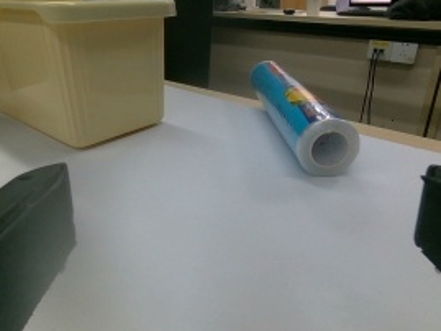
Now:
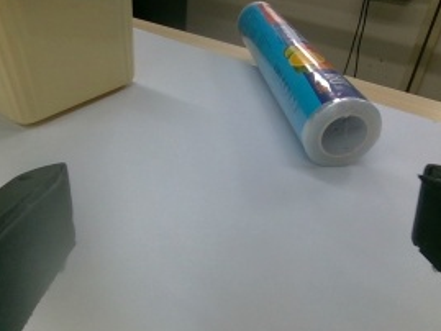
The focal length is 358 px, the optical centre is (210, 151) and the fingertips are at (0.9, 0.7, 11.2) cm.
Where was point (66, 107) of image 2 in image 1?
[111, 136]
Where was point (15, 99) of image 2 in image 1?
[73, 126]
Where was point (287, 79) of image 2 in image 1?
[285, 111]
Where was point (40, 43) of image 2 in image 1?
[96, 85]
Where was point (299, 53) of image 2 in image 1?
[296, 92]
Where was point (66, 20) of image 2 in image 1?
[116, 69]
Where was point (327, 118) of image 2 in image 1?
[314, 134]
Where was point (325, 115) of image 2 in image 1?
[313, 132]
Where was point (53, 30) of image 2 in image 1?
[106, 76]
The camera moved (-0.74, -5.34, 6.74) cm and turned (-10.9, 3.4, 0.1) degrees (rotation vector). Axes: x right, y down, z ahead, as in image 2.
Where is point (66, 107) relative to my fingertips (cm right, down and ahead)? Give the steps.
Match in image 1: (111, 136)
Lens distortion: small
With the camera's turn undone = (111, 136) rotated by (10.9, -3.4, -0.1) degrees = (85, 66)
Shift in y = 66 - 107 = -41 px
Pixels from centre = 66 - 151 = -85 px
Depth = (focal length * move down - pixels from centre * move ahead) / shift = (358 * (-5.34) - (-85) * 6.74) / (-41) = (-1911.72 - (-572.9)) / (-41) = -1338.82 / (-41) = 32.7 cm
Right of the camera: about -13.3 cm
Down from the camera: about -4.1 cm
From the fingertips = (right, down, depth) - fingertips = (-13.3, -4.1, 32.7) - (0.9, 0.7, 11.2) = (-14.2, -4.8, 21.5) cm
If I closed now, would that point be between the fingertips? no
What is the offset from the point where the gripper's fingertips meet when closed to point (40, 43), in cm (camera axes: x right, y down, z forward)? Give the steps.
Match in image 1: (96, 85)
Lens distortion: small
With the camera's turn undone = (96, 85) rotated by (10.9, -3.4, -0.1) degrees = (65, 9)
Shift in y = 9 - 43 = -34 px
Pixels from centre = 9 - 151 = -142 px
Depth = (focal length * move down - pixels from centre * move ahead) / shift = (358 * (-5.34) - (-142) * 6.74) / (-34) = (-1911.72 - (-957.08)) / (-34) = -954.64 / (-34) = 28.1 cm
Right of the camera: about -13.5 cm
Down from the camera: about -8.6 cm
From the fingertips = (right, down, depth) - fingertips = (-13.5, -8.6, 28.1) - (0.9, 0.7, 11.2) = (-14.4, -9.3, 16.9) cm
If I closed now, would that point be between the fingertips? no
